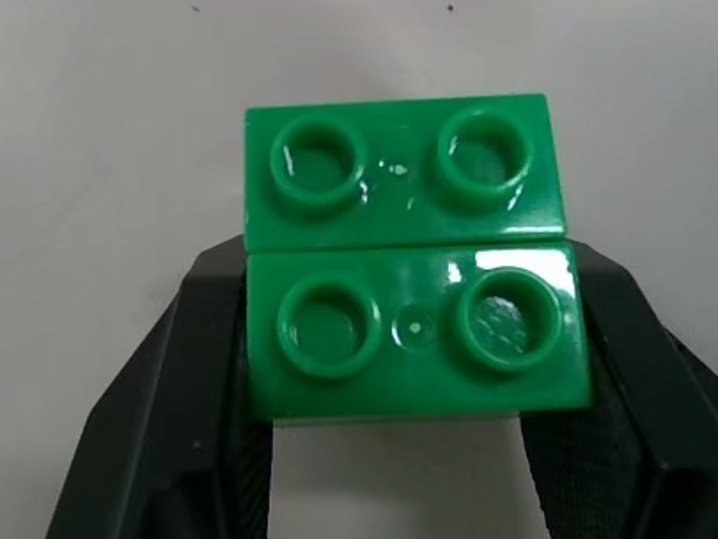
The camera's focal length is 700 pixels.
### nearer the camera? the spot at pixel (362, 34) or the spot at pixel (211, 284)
the spot at pixel (211, 284)

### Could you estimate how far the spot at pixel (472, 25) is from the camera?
12.5 cm

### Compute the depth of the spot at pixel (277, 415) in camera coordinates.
7.1 cm

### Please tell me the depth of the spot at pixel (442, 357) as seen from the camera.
7.2 cm

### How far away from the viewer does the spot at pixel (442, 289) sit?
7.3 cm

